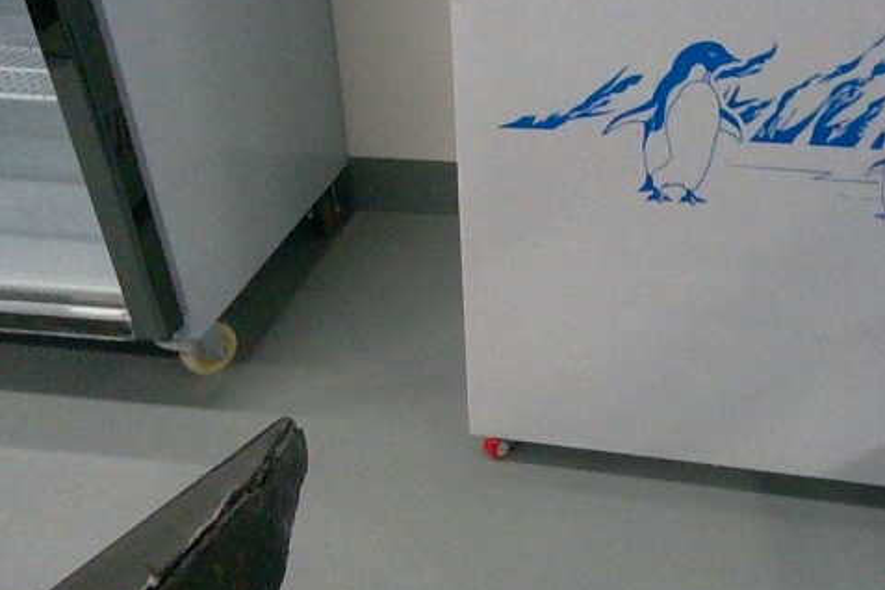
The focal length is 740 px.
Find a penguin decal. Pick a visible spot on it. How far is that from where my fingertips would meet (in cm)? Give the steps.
Where the fingertips would meet: at (597, 452), depth ≈ 10.2 cm
Penguin decal: at (683, 119), depth ≈ 53.0 cm
Forward = object depth - fingertip depth = 53.0 - 10.2 = 42.8 cm
Right of the fingertips ≈ 10.0 cm
Down from the fingertips ≈ -14.8 cm
Straight-line distance = sqrt(forward^2 + right^2 + down^2) = sqrt(42.8^2 + 10.0^2 + (-14.8)^2) = 46.4 cm
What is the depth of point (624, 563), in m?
0.709
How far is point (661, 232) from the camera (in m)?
0.582
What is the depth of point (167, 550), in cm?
7.2
